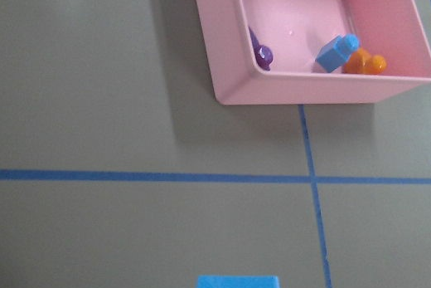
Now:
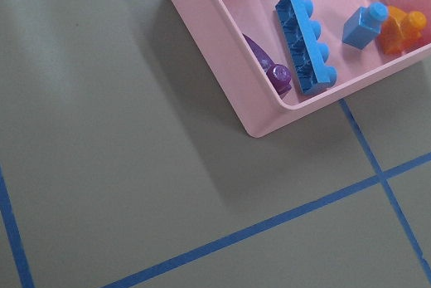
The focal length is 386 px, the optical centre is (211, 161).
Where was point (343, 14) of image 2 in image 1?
[323, 39]
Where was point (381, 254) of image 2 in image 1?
[293, 240]
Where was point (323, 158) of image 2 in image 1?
[271, 145]
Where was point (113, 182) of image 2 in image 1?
[84, 87]
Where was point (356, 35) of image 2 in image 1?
[328, 57]
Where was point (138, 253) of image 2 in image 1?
[84, 155]
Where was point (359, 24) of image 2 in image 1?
[333, 48]
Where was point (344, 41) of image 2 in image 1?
[316, 60]
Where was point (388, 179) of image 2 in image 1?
[317, 183]
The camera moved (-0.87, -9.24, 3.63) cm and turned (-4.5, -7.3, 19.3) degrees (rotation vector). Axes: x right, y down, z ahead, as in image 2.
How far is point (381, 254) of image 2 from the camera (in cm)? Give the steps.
Match in image 1: (293, 240)
Lens distortion: small
With the camera's turn undone = (293, 240) rotated by (4.5, 7.3, -19.3) degrees = (362, 171)
Disparity in y = 171 - 254 = -83 px
Pixels from centre = 171 - 161 = 10 px
Depth = (focal length * move down - pixels from centre * move ahead) / disparity = (386 * (-9.24) - 10 * 3.63) / (-83) = (-3566.64 - 36.3) / (-83) = -3602.94 / (-83) = 43.4 cm
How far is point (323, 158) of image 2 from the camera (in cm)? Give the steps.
Match in image 1: (271, 145)
Lens distortion: small
With the camera's turn undone = (271, 145) rotated by (4.5, 7.3, -19.3) degrees = (308, 86)
Disparity in y = 86 - 158 = -72 px
Pixels from centre = 86 - 161 = -75 px
Depth = (focal length * move down - pixels from centre * move ahead) / disparity = (386 * (-9.24) - (-75) * 3.63) / (-72) = (-3566.64 - (-272.25)) / (-72) = -3294.39 / (-72) = 45.8 cm
